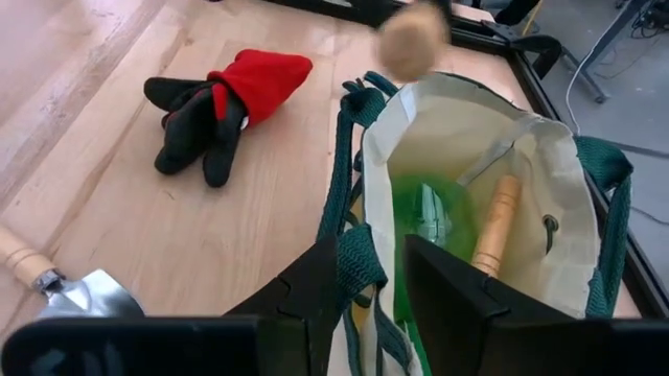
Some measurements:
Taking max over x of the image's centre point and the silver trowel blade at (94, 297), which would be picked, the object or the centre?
the centre
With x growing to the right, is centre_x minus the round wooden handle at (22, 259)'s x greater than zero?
yes
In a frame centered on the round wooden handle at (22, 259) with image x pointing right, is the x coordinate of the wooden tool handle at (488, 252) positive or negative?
positive
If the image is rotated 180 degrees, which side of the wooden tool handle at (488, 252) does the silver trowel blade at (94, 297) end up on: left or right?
right
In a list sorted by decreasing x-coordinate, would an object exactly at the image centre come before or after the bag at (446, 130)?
after
